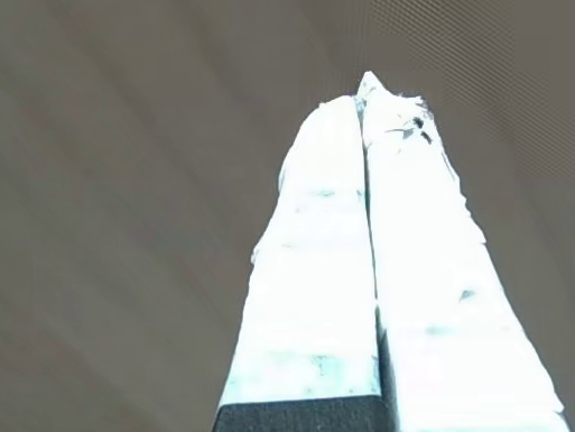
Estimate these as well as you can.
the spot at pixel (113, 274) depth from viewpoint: 49.8 centimetres
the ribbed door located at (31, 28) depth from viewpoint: 34.2 centimetres
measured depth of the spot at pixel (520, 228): 35.0 centimetres
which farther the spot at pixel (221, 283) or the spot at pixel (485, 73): the spot at pixel (221, 283)
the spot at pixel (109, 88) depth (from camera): 35.9 centimetres
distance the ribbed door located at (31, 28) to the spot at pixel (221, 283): 20.0 centimetres
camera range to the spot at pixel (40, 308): 56.9 centimetres
